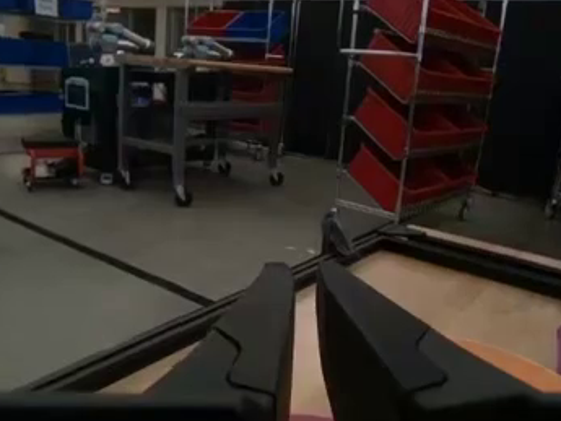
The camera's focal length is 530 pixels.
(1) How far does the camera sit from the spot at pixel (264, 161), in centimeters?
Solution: It's 491.3 centimeters away.
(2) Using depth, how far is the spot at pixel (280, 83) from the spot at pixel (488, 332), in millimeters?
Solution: Around 3451 millimeters.
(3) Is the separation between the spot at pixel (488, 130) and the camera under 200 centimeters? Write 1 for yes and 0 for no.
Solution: 0
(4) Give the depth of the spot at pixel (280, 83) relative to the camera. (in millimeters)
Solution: About 3861 millimeters from the camera.
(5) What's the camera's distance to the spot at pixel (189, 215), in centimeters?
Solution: Looks like 331.9 centimeters.
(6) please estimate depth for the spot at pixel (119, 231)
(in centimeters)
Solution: About 291.2 centimeters.
